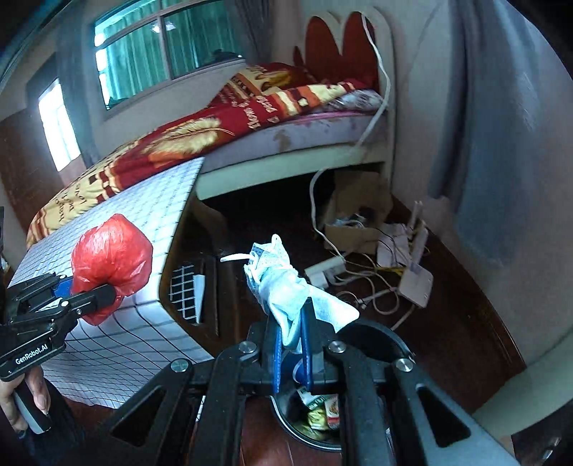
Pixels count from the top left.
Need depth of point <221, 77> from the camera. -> About 149.2 cm.
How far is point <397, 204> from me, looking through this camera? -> Depth: 90.7 cm.
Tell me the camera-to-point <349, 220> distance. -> 88.5 cm, roughly.
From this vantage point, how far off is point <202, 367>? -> That's 6.7 cm.
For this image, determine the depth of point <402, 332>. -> Looks like 54.8 cm.
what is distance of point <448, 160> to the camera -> Depth: 38.3 cm.
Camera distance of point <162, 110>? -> Close to 151.8 cm.
